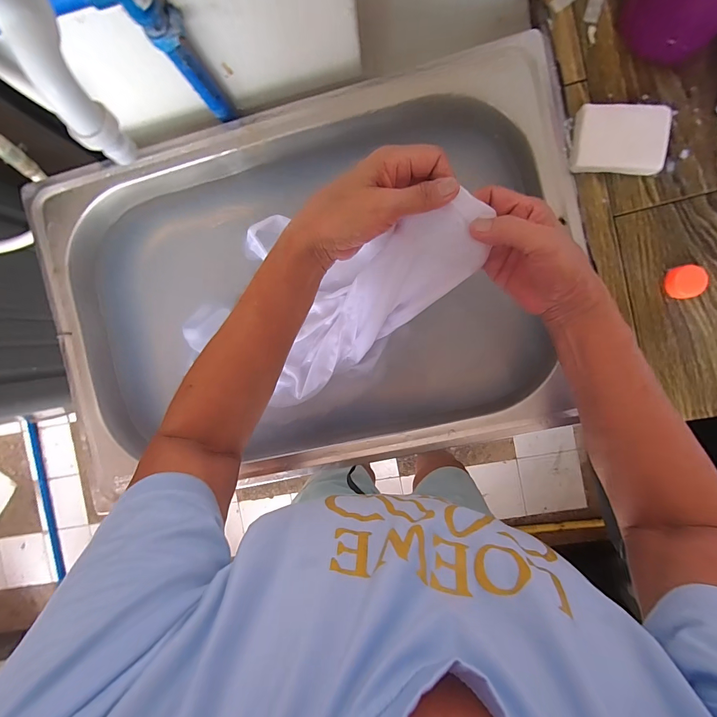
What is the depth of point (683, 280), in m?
0.339
